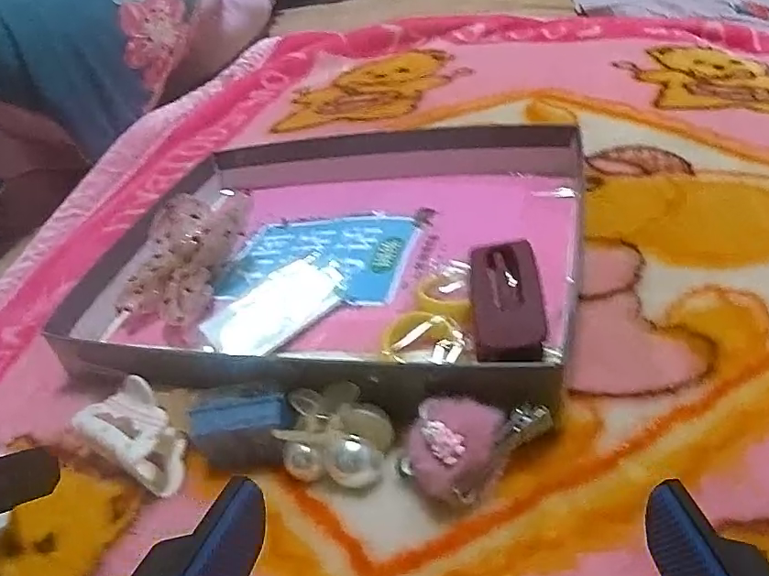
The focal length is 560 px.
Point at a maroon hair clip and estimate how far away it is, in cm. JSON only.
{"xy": [507, 302], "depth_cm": 25.4}
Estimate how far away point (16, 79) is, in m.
0.425
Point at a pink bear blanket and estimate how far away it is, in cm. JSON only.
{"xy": [736, 380], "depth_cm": 23.4}
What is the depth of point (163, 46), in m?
0.564
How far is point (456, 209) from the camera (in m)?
0.365
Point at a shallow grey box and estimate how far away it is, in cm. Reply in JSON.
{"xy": [314, 371], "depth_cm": 22.7}
